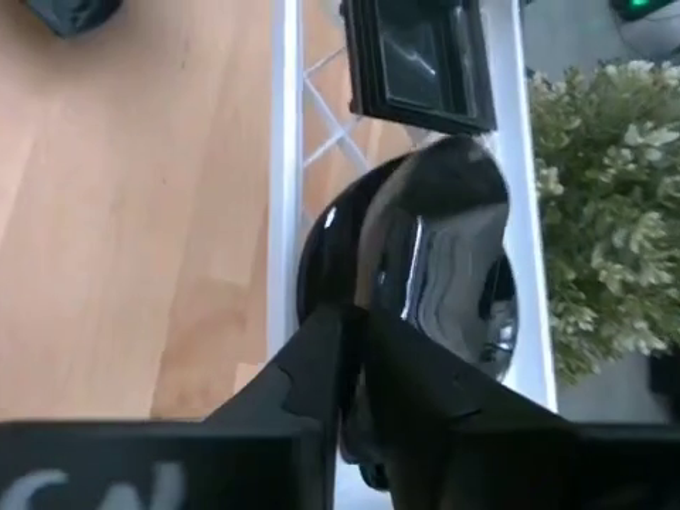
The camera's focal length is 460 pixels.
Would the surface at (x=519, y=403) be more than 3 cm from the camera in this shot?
Yep.

